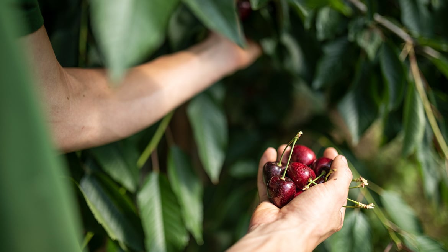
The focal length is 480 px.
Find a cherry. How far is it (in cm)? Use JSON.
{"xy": [280, 190], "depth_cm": 37.4}
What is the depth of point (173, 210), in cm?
47.1
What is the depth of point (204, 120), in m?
0.546
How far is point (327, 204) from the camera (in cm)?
35.9
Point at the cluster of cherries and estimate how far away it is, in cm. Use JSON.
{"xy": [299, 174], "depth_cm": 38.9}
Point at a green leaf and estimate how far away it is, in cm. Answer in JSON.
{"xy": [187, 190], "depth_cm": 52.9}
